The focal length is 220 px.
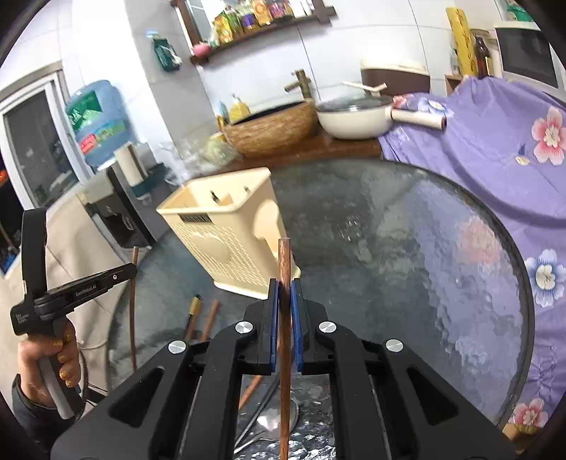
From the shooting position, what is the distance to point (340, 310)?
0.241 meters

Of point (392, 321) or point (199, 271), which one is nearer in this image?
point (392, 321)

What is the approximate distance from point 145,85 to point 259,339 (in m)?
1.039

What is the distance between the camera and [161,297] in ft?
1.159

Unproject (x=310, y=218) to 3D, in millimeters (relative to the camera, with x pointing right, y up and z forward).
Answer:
(51, 19, 407)

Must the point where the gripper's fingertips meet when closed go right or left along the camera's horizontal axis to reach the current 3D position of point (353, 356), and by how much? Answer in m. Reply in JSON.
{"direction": "right", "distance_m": 0.021}

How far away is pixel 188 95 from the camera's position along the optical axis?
0.873 metres

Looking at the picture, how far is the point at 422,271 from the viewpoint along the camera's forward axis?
23.9 cm

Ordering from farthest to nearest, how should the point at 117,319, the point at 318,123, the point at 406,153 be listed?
the point at 318,123, the point at 406,153, the point at 117,319

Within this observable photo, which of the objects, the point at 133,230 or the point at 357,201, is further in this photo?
the point at 133,230

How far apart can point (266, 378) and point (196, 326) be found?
0.455 ft

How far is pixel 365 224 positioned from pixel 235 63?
1.079m

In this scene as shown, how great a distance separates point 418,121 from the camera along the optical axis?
484mm

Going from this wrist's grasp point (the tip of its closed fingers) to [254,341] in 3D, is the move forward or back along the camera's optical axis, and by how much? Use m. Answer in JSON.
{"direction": "back", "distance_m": 0.057}

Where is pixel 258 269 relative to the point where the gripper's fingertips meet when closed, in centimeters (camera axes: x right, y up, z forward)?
(-2.8, -0.9, 11.0)

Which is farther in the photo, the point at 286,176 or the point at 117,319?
the point at 286,176

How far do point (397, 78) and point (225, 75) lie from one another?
855mm

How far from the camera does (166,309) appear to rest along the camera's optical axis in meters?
0.324

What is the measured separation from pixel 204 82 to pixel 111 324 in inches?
47.65

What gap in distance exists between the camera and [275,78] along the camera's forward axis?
0.906 meters

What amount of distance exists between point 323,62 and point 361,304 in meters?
1.057

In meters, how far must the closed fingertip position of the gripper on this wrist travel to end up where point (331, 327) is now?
0.056

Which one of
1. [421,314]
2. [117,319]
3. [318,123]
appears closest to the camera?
[421,314]

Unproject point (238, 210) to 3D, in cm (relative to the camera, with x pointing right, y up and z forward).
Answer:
(-3.8, 1.6, 18.5)

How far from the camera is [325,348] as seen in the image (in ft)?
0.226

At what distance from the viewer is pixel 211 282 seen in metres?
0.348

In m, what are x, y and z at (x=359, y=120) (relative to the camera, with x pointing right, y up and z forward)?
(0.232, 0.329, 0.576)
